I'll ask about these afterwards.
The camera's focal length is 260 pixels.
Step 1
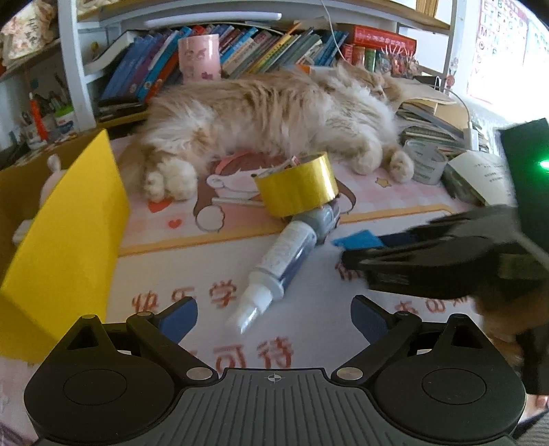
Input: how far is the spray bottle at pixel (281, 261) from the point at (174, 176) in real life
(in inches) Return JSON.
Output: {"value_in": 7.6}
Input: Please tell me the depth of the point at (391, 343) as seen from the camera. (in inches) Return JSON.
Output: {"value_in": 2.8}
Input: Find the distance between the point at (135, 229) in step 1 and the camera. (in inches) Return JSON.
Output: {"value_in": 10.7}
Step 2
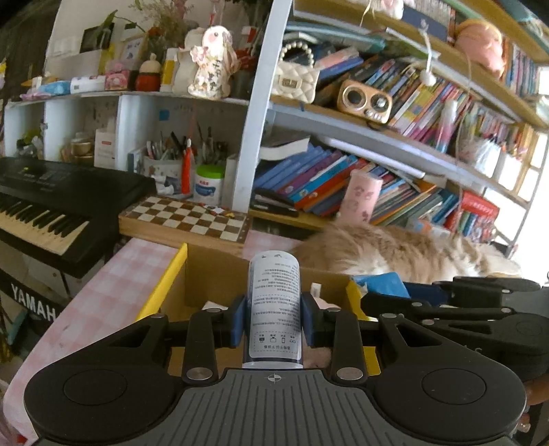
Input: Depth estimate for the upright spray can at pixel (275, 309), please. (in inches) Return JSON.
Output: {"value_in": 5.0}
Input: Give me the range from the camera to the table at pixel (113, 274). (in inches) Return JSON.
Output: {"value_in": 15.0}
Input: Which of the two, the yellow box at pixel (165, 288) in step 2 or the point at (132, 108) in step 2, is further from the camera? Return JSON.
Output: {"value": "point at (132, 108) in step 2"}
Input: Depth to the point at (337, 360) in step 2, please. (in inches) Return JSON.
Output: {"value_in": 2.6}
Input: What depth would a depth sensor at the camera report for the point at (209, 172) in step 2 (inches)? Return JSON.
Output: {"value_in": 26.5}
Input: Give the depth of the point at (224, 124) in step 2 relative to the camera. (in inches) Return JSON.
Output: {"value_in": 30.3}
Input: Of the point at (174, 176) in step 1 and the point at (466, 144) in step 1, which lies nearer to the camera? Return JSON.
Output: {"value": "point at (174, 176) in step 1"}
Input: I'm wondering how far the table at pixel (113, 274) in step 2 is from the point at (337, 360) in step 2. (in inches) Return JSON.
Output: {"value_in": 17.2}
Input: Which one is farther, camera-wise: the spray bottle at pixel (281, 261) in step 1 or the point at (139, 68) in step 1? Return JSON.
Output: {"value": "point at (139, 68) in step 1"}
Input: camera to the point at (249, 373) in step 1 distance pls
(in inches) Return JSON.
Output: {"value_in": 2.4}
